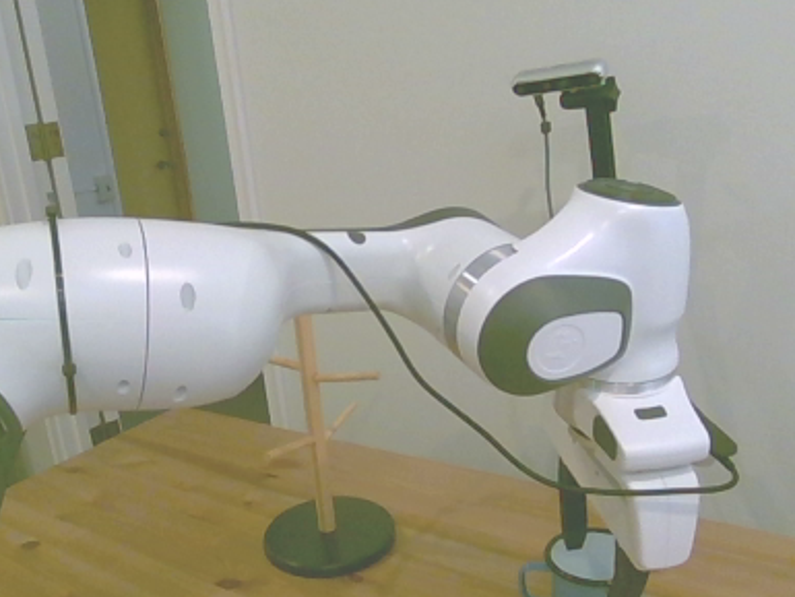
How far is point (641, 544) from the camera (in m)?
0.555
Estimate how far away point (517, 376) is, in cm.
51.8
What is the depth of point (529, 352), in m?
0.509
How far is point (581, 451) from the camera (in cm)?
65.1
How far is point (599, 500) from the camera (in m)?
0.624
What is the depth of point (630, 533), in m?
0.575
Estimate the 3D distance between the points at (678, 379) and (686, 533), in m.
0.108
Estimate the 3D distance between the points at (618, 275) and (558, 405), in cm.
13.1
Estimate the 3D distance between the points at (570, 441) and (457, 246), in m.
0.212
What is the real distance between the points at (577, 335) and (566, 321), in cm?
1.4
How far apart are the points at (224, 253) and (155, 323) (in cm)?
5.3
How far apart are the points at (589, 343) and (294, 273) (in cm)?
19.4
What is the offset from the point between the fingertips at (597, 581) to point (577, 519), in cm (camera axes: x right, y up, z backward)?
-1.0, 4.7, -2.2
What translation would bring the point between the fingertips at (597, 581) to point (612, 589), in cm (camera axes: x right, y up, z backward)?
-0.9, 1.2, 5.7
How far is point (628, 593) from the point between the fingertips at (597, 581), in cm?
6.4
